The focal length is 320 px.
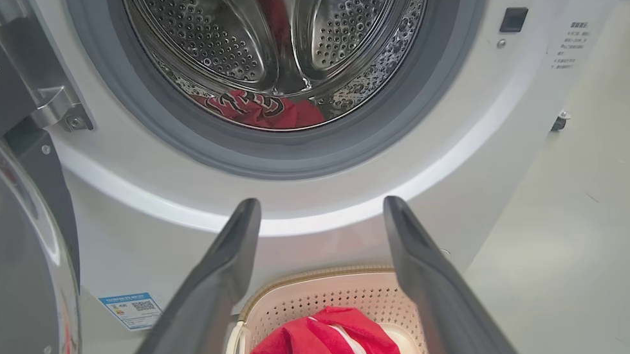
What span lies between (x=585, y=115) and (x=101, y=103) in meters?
1.31

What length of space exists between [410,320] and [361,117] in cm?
31.0

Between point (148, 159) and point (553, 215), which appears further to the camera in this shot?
point (553, 215)

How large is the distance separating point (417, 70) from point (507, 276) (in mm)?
462

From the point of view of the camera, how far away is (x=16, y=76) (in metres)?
0.19

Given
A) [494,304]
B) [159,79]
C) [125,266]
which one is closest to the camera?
[159,79]

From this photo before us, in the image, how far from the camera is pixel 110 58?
223mm

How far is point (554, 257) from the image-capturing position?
0.59m

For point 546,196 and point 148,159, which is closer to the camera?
point 148,159

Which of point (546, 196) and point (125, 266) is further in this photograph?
point (546, 196)

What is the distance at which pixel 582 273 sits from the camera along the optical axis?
0.57 meters

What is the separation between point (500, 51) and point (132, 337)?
1.962 feet

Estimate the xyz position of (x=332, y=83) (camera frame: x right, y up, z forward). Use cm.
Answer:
(1.9, 9.8, 32.5)

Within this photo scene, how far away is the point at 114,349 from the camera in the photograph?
1.522 feet

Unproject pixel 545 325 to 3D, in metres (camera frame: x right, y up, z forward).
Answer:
(0.365, -0.236, 0.500)

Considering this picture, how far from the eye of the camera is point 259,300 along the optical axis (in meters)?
0.39

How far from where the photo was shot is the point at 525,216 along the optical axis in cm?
66.6

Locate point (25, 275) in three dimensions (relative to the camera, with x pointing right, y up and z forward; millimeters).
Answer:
(-177, -61, 190)

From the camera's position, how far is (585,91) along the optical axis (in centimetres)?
110.6

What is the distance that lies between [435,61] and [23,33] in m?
0.31

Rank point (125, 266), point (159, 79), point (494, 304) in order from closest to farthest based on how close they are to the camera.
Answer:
point (159, 79) → point (125, 266) → point (494, 304)

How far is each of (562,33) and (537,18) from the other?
2.4 centimetres

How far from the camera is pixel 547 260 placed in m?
0.59
